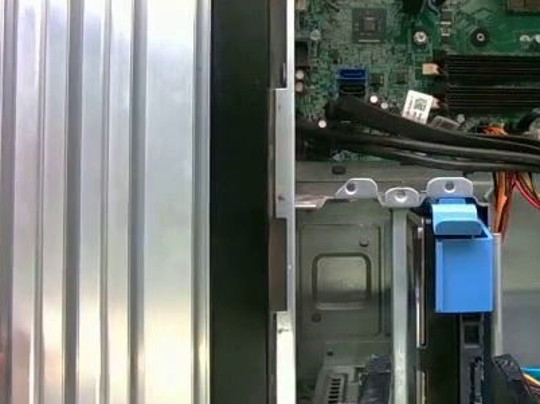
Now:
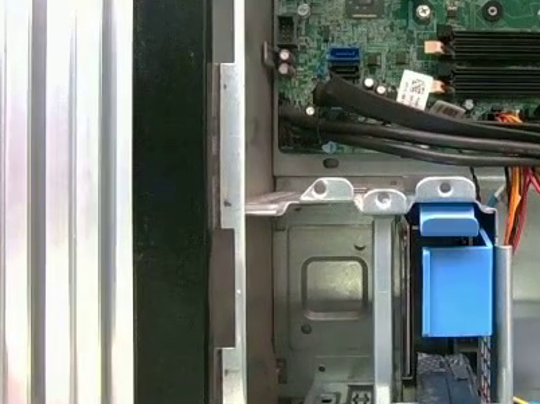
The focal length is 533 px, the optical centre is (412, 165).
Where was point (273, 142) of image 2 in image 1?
hidden
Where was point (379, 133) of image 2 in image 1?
[385, 143]
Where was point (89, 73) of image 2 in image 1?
[121, 89]
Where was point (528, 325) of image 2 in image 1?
[514, 312]
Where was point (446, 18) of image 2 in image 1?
[440, 43]
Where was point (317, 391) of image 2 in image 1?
[327, 373]
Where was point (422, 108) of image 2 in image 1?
[423, 122]
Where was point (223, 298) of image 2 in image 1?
[278, 272]
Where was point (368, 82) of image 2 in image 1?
[373, 99]
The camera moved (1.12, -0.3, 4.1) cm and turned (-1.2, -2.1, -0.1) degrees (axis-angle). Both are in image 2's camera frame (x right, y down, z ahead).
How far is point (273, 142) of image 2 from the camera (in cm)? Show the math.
Match in image 1: hidden, so can't triangulate
Depth ≈ 28.9 cm
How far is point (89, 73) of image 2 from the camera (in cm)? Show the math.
Match in image 1: (121, 89)
Lens distortion: small
Without the rotation = (121, 89) rotated by (1.2, 2.1, 0.1) degrees = (145, 79)
Disparity in x = 145 - 89 = 56 px
Pixels from centre = 145 - 412 = -267 px
Depth = (focal length * move right - pixels from centre * move ahead) / disparity = (533 * 1.12 - (-267) * 4.1) / 56 = (596.96 - (-1094.7)) / 56 = 1691.66 / 56 = 30.2 cm
